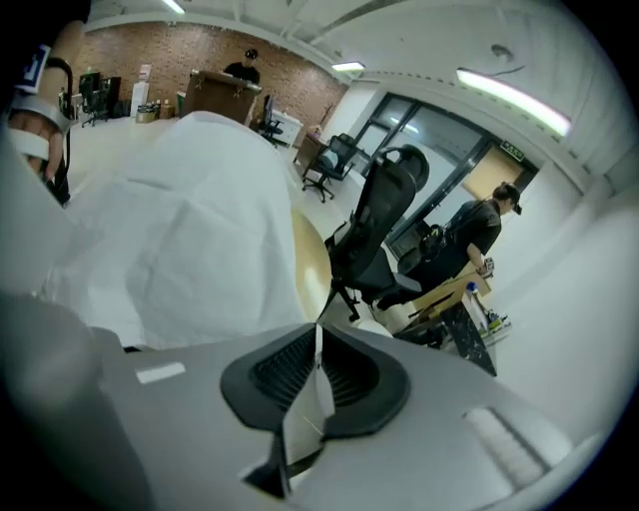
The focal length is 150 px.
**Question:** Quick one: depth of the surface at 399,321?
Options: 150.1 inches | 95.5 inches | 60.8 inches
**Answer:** 60.8 inches

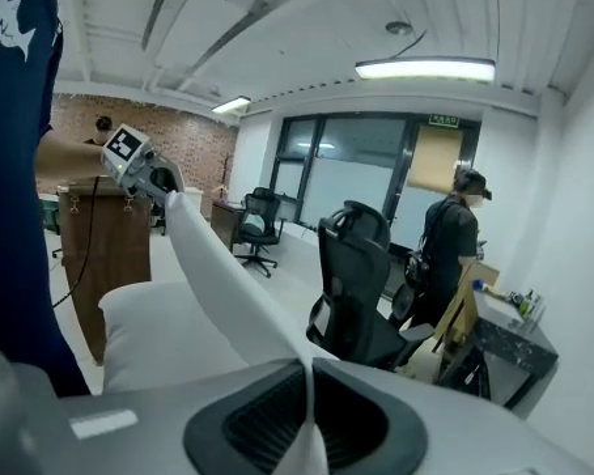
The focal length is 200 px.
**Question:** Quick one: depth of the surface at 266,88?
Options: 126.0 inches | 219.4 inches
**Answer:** 126.0 inches

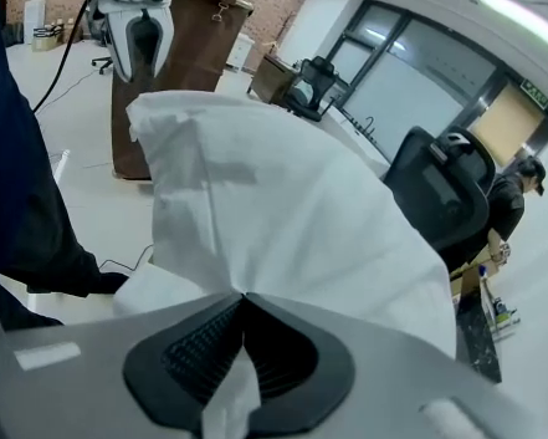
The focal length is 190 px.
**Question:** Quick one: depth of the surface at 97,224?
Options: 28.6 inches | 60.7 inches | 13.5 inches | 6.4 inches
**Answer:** 28.6 inches

